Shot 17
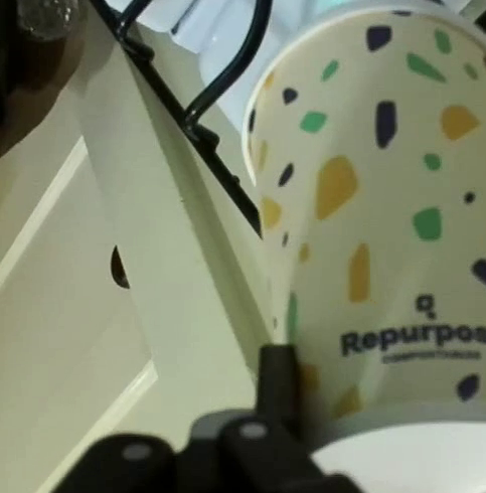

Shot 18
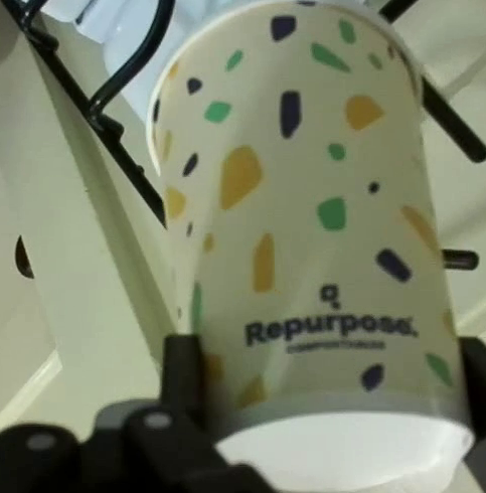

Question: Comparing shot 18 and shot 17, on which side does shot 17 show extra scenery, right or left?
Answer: left

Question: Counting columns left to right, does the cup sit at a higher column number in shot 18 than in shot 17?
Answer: no

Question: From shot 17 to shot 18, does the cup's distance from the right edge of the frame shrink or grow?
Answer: grow

